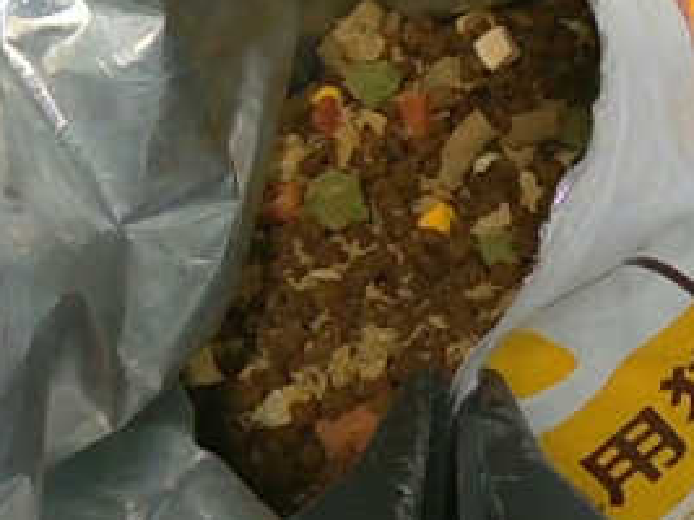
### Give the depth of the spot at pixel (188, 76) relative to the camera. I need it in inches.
10.1 in

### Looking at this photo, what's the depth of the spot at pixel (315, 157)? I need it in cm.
32.4 cm

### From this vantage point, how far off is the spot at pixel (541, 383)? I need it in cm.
14.8 cm

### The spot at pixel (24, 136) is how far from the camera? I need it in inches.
9.3 in

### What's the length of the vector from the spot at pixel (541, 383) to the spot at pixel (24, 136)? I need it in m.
0.134 m

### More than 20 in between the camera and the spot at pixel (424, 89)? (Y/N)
N

